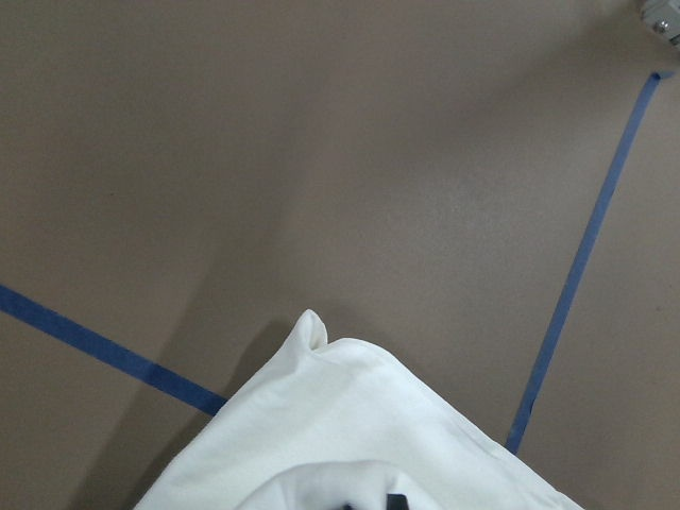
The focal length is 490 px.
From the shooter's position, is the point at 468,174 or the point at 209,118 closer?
the point at 209,118

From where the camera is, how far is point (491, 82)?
0.320m

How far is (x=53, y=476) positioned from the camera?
8.64 inches

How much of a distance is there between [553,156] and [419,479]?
22.1 cm

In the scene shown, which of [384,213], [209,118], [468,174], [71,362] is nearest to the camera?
[71,362]

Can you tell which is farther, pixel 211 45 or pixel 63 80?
pixel 211 45

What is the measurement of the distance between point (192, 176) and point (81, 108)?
0.200 ft

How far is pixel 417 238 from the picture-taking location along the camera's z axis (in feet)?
0.951

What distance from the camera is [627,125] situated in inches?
13.94

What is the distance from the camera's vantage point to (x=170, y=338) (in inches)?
9.49

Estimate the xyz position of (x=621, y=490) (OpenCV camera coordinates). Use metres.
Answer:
(0.179, 0.149, 0.314)

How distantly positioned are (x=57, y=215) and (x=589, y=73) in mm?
347

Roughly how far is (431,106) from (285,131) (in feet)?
0.312

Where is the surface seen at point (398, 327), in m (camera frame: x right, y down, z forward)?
(0.033, 0.039, 0.279)

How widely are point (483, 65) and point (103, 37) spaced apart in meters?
0.225

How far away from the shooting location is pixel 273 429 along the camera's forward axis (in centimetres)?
24.0

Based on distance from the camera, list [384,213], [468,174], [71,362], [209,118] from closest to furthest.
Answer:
[71,362] < [209,118] < [384,213] < [468,174]

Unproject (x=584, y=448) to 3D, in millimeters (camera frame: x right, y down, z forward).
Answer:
(153, 120, 309)

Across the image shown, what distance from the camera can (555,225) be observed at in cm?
32.3

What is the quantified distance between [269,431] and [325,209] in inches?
4.69

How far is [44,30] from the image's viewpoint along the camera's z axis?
9.42 inches

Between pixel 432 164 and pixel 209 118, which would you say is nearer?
pixel 209 118

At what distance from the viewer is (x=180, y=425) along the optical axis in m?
0.238
